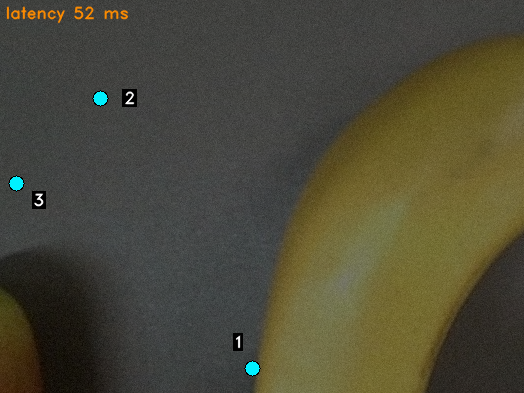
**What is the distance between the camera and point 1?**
20.2 cm.

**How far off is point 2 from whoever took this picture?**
About 21.2 cm from the camera.

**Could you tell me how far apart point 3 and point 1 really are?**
Approximately 8.1 cm.

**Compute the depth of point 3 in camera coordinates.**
The camera is 21.9 cm from point 3.

